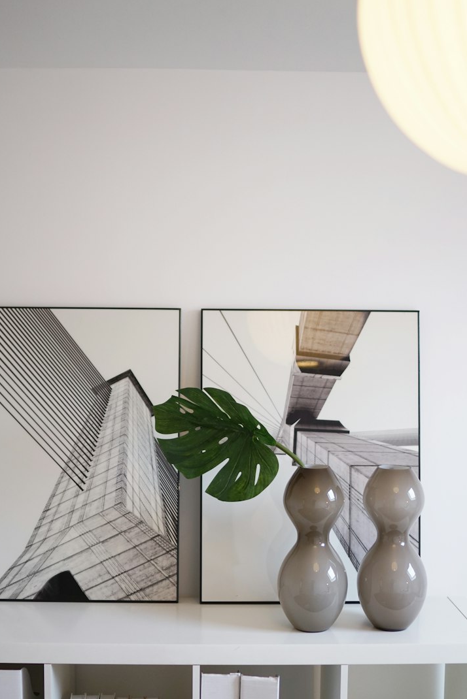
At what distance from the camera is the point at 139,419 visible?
6.71 ft

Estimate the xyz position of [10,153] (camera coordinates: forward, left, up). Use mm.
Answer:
(2089, 616, 540)

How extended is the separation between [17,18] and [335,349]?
114 centimetres

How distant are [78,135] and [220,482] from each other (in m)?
1.04

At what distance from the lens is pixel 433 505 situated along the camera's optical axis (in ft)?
6.84

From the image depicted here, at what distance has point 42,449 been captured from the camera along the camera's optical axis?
6.68 feet

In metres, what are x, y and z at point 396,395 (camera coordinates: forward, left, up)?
(2.07, -0.45, -0.13)

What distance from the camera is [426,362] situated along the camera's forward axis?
2105 millimetres

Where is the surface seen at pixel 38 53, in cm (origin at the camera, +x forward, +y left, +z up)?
(199, 51, 77)

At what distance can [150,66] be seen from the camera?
208 centimetres

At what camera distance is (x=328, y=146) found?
2114 millimetres

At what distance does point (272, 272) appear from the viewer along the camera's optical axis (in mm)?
2099

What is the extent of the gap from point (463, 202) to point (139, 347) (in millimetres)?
990

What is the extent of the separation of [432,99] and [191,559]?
1.68 m

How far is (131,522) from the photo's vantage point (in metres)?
2.03

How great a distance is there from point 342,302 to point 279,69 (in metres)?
0.66

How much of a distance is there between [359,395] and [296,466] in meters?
0.26

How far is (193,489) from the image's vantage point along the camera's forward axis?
207 cm
